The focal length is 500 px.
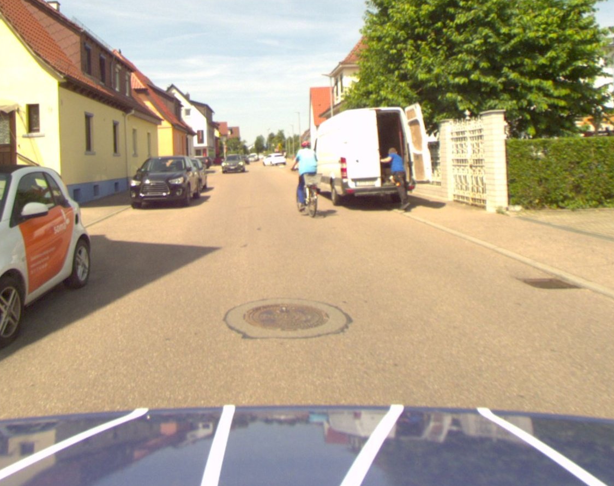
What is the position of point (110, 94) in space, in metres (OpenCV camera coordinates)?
(-7.97, -5.89, 18.37)

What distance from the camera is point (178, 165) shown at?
16.4 metres

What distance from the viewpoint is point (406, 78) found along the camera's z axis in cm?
1543

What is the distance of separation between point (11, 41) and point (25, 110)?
2034 mm

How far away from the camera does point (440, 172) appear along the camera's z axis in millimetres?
15144

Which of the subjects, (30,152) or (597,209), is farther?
(30,152)

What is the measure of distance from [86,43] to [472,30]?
13.4m

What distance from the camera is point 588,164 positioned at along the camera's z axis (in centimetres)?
1179

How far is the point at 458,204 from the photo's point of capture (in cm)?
1396

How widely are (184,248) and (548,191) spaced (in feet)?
26.6

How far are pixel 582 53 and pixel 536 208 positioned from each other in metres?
5.65

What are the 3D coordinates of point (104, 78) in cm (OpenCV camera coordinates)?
(-878, -699, 1954)

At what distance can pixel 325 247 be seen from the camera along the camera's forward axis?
8788mm

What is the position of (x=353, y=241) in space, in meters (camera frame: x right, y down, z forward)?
(0.74, -0.07, 9.32)

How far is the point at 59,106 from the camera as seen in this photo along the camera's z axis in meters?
13.1

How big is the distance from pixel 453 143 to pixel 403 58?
314 cm

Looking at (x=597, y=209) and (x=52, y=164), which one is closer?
(x=597, y=209)

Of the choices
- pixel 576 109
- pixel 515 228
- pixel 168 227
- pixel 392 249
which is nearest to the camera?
pixel 392 249

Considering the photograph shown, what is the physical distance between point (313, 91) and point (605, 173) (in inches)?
2097

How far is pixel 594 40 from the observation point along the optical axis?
14834mm

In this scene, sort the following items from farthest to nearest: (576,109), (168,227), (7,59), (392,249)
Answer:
(576,109) > (7,59) > (168,227) > (392,249)

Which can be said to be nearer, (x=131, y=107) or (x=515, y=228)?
(x=515, y=228)

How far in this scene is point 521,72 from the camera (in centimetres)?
1437
